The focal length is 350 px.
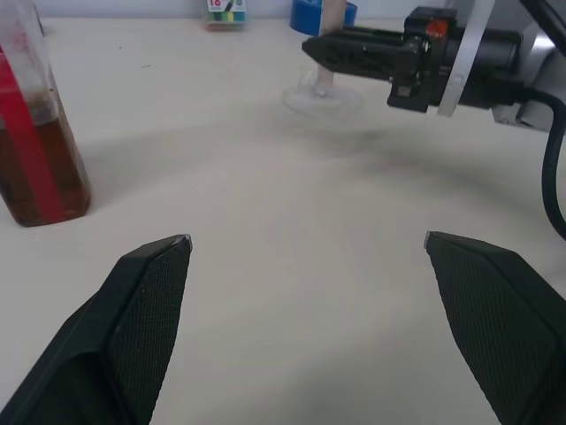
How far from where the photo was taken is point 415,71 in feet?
0.714

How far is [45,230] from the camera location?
0.203m

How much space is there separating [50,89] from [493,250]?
0.210 m

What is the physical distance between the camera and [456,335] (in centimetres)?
8.6

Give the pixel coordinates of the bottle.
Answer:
(34, 133)

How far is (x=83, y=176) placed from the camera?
0.222 m

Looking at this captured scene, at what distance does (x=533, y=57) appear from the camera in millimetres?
199

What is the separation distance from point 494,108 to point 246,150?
0.592 feet

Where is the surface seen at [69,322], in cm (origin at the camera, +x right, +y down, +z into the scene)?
(-3.8, 1.9, 6.1)

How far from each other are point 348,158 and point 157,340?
25.3 centimetres

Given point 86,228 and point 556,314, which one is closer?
point 556,314

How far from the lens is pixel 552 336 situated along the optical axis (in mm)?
58

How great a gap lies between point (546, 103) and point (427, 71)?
7.0 centimetres

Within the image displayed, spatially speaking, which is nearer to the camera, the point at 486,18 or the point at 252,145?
the point at 486,18

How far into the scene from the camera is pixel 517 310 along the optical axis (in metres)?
0.065

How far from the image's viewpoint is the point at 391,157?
0.310 metres

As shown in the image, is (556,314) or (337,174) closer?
(556,314)

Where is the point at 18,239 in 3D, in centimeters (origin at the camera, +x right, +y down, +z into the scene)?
(-15.0, 1.4, 19.6)
